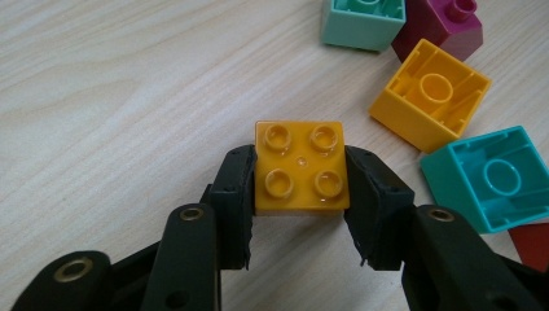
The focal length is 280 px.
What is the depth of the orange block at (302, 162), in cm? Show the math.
Physical size ≈ 2.8 cm
Edges: (302, 122), (302, 210)
Apparent size = 210 - 122 = 88 px
Distance = focal length × physical size / apparent size = 280 × 2.8 / 88 = 8.9 cm
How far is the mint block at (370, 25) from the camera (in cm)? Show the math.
Physical size ≈ 3.4 cm
Edges: (321, 25), (403, 25)
Apparent size = 403 - 321 = 82 px
Distance = focal length × physical size / apparent size = 280 × 3.4 / 82 = 11.6 cm
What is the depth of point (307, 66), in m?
0.133
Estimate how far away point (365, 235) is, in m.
0.077
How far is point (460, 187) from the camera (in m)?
0.097
